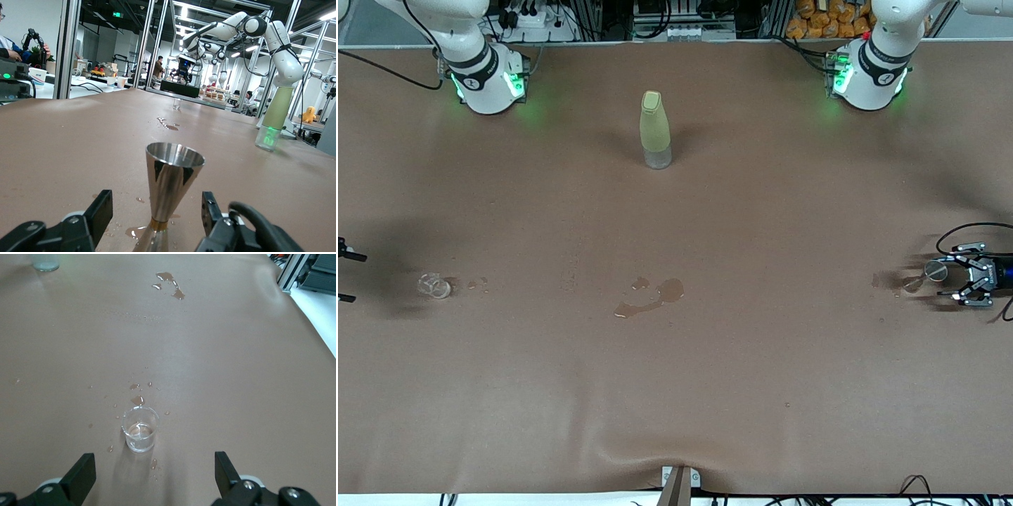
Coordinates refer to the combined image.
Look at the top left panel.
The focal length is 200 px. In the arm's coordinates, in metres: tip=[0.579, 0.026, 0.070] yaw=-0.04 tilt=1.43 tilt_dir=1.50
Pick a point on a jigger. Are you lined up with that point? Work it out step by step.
Jigger: pixel (173, 181)
Going straight down, the gripper lands at: (154, 215)
Offset right in the picture ≈ 0.007 m
Offset up in the picture ≈ -0.015 m (measured in the arm's xy plane; from this camera angle, the point appears above the landing spot)
Picture right, in the arm's axes = (cos(yaw), sin(yaw)) = (cos(-0.04), sin(-0.04)) = (0.999, -0.040)
Picture up, in the arm's axes = (-sin(yaw), cos(yaw)) = (0.040, 0.999)
Move = offset right × picture right + offset up × picture up = 0.007 × (0.999, -0.040) + (-0.015) × (0.040, 0.999) = (0.006, -0.015) m
New position = tip + move = (0.579, 0.026) + (0.006, -0.015) = (0.585, 0.011) m
Length of the move = √(0.006² + (-0.015)²) = 0.016 m
Lined up (within 0.02 m)? 0.016 < 0.02, so yes
